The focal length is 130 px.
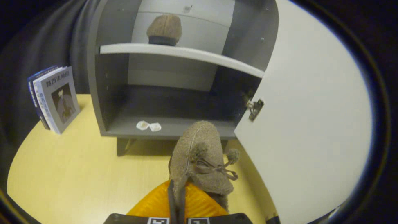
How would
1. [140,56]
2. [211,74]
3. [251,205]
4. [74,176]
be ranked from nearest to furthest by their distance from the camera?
[74,176] → [251,205] → [140,56] → [211,74]

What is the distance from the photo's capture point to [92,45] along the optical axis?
0.429ft

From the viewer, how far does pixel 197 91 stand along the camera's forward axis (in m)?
0.534

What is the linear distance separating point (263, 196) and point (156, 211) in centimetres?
41.7

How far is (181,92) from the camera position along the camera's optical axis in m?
0.487

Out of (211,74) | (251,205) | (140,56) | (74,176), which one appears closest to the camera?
(74,176)

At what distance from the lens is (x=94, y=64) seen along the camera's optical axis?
152 mm

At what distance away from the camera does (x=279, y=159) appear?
0.212m

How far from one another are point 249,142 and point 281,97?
0.140 metres

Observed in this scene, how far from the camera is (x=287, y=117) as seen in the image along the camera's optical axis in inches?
8.42

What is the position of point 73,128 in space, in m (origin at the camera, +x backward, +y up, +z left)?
(-0.321, -0.046, 0.443)

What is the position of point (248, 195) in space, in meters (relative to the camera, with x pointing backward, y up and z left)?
(-0.310, -0.274, -0.160)

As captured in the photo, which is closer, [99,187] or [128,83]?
[99,187]

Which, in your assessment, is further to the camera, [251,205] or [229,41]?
[229,41]

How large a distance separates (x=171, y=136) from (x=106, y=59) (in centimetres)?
23.5

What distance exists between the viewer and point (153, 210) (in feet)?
0.228

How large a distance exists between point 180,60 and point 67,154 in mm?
529

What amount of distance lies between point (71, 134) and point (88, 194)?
0.835ft

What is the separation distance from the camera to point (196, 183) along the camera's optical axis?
4.83 inches

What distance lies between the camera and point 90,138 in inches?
12.53

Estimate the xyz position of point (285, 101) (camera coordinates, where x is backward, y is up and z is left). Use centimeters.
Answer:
(-22.2, 2.9, -16.8)

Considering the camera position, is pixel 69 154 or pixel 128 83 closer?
pixel 69 154

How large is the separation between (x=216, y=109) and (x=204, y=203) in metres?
0.375
